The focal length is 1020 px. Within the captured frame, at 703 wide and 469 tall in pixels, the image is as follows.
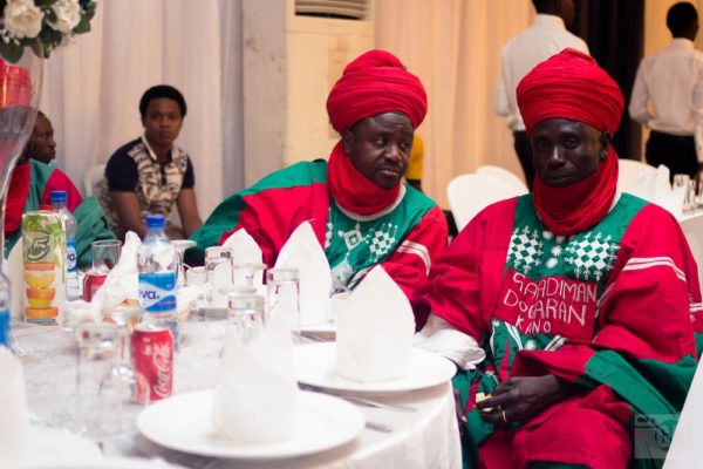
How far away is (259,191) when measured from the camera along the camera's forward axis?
293cm

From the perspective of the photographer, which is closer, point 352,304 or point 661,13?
point 352,304

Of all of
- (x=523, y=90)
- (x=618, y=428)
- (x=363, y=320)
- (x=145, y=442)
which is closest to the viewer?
(x=145, y=442)

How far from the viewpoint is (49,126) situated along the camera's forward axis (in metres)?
4.16

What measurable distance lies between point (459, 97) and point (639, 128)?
1.96m

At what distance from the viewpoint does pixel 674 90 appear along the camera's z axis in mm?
6555

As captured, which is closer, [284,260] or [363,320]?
[363,320]

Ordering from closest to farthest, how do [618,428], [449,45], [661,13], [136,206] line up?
[618,428] < [136,206] < [449,45] < [661,13]

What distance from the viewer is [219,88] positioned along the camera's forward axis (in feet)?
17.0

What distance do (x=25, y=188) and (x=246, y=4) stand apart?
2378 millimetres

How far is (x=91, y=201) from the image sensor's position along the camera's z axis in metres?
2.84

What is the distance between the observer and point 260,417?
1.29 m

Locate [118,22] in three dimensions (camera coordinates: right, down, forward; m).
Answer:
(-1.09, -0.99, 4.78)

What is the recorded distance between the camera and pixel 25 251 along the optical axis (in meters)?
1.93

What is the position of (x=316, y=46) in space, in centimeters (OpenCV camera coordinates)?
(-18, -96, 520)

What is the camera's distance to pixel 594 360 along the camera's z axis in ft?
6.70

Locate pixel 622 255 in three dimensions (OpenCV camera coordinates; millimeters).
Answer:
(589, 45, 2223)

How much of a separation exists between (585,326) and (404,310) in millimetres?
718

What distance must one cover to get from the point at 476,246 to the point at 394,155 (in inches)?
20.3

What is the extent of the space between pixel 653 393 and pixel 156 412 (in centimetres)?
105

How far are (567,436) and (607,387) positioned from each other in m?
0.16

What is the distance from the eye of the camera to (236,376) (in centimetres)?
130

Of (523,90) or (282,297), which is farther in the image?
(523,90)
